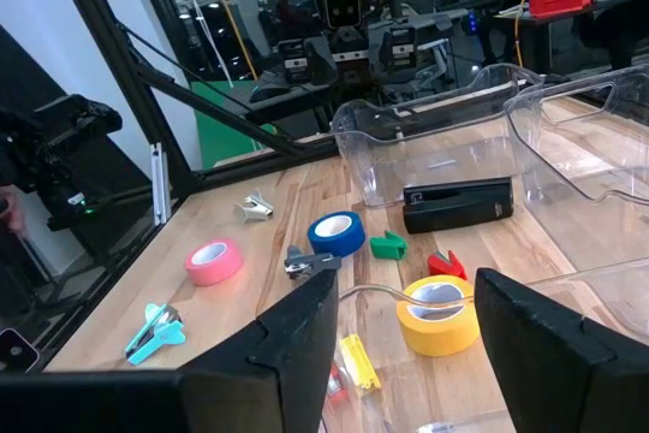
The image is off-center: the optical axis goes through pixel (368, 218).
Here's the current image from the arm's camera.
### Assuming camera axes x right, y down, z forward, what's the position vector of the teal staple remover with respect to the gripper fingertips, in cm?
-20.8, 8.7, 24.6

